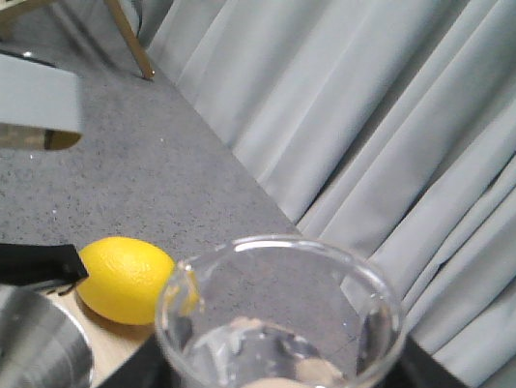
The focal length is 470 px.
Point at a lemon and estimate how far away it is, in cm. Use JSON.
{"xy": [129, 270], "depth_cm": 35.2}
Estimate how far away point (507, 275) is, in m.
0.560
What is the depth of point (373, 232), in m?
0.658
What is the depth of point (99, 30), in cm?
88.3
